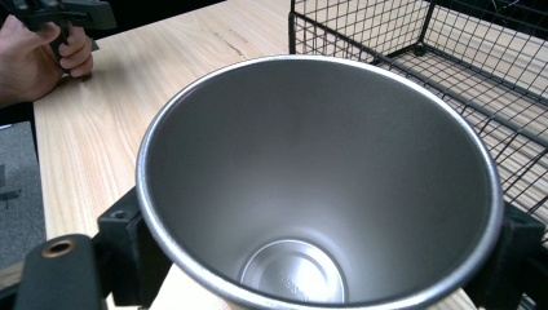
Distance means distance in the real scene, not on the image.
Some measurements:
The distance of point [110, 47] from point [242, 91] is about 45 cm.
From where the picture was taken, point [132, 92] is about 35 cm away.
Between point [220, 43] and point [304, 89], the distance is 37 cm.
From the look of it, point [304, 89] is 10 cm from the camera.
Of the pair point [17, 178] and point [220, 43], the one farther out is point [17, 178].
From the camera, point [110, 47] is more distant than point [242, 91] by 34 cm.
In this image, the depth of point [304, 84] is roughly 10 cm.
